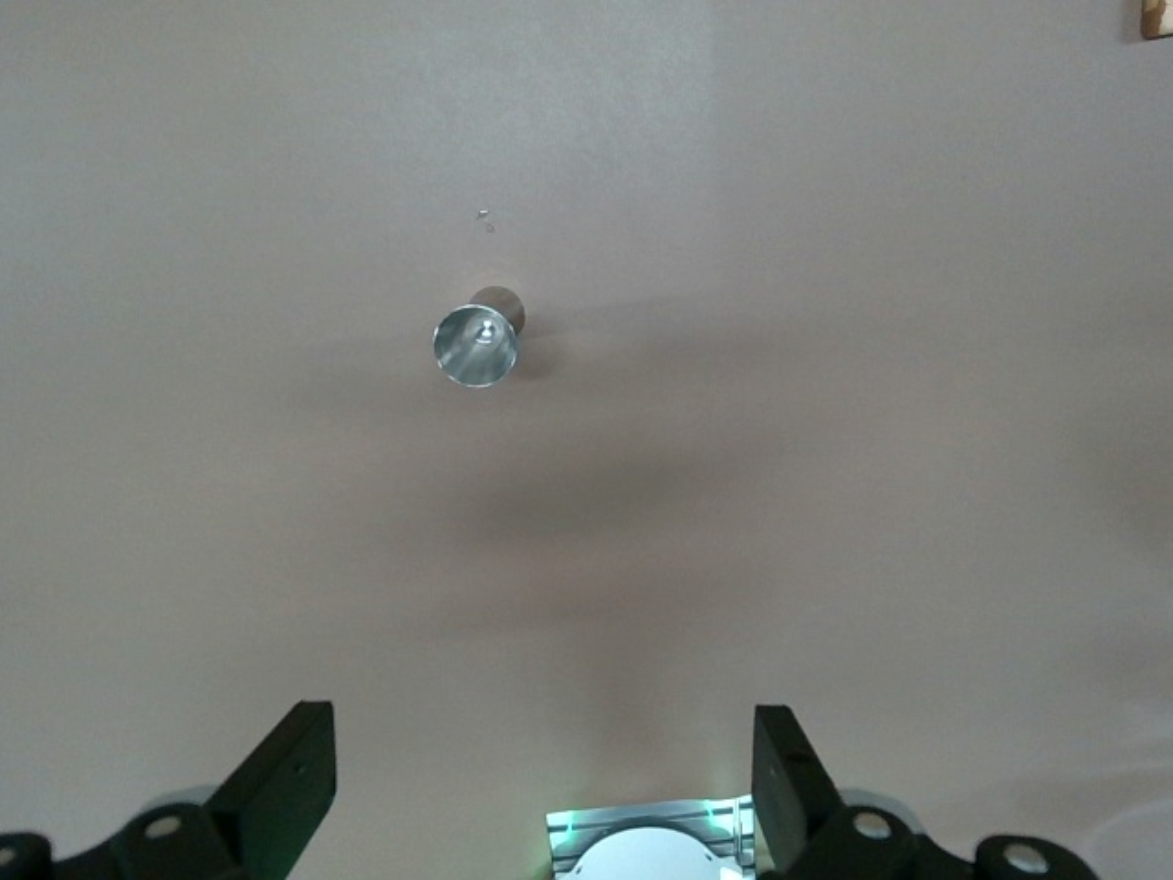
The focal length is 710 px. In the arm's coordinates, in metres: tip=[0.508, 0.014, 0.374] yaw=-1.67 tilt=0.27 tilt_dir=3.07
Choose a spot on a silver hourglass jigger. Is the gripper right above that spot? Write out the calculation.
Silver hourglass jigger: at (479, 341)
Going straight down, the gripper lands at: (573, 350)
Offset right in the picture ≈ -0.051 m
Offset up in the picture ≈ 0.031 m
Picture right, in the arm's axes = (cos(yaw), sin(yaw)) = (cos(-1.67), sin(-1.67)) = (-0.099, -0.995)
Picture up, in the arm's axes = (-sin(yaw), cos(yaw)) = (0.995, -0.099)
Move = offset right × picture right + offset up × picture up = -0.051 × (-0.099, -0.995) + 0.031 × (0.995, -0.099) = (0.036, 0.048) m
New position = tip + move = (0.508, 0.014) + (0.036, 0.048) = (0.544, 0.062) m
Length of the move = √(0.036² + 0.048²) = 0.060 m
Lined up (within 0.02 m)? 0.060 ≥ 0.02, so no
